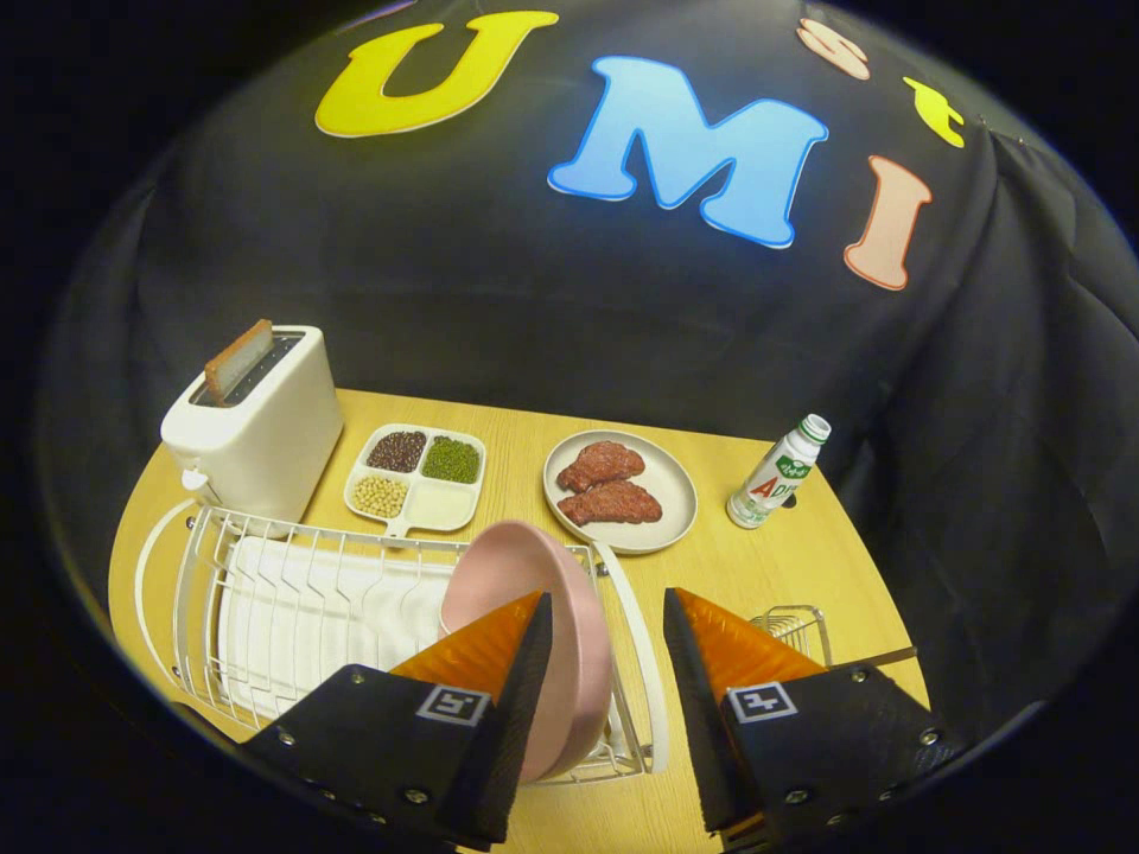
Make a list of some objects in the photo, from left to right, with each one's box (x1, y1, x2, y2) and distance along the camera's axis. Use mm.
white divided tray: [343, 423, 488, 537], 373 mm
white plate with meat: [542, 429, 698, 554], 456 mm
brown meat patty: [556, 441, 645, 493], 482 mm
brown meat patty: [558, 480, 662, 525], 444 mm
white green bottle: [726, 414, 831, 529], 420 mm

